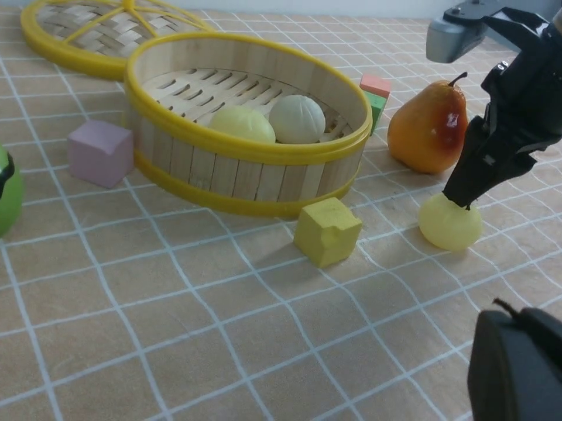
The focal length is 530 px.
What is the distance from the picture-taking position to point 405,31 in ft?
3.362

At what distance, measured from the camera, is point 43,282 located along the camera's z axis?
0.330 m

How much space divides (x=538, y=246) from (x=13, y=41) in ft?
1.911

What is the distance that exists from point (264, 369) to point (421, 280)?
0.527ft

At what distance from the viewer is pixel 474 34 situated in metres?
0.355

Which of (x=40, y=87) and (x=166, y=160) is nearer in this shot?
(x=166, y=160)

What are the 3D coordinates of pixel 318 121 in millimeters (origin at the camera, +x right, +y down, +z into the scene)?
(34, -80, 473)

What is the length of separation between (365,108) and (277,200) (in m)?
0.139

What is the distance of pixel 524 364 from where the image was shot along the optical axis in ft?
0.299

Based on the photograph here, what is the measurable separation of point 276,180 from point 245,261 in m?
0.073

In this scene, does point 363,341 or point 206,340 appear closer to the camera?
point 206,340

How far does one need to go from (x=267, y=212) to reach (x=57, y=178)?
6.39 inches

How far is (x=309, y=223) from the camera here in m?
0.393

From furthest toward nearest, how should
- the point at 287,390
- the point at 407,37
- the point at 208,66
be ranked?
the point at 407,37, the point at 208,66, the point at 287,390

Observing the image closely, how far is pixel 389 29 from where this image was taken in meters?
0.999

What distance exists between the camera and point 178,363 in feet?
0.997

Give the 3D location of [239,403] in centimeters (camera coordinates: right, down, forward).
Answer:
(-2.3, 10.6, 29.1)

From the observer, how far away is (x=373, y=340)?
0.349 meters

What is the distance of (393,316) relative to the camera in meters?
0.372

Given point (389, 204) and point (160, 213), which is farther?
point (389, 204)

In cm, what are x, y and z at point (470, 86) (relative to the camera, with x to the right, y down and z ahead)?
(30.3, -19.8, 83.7)

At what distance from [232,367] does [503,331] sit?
0.230 meters

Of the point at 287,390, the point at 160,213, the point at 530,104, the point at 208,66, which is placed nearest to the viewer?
the point at 287,390
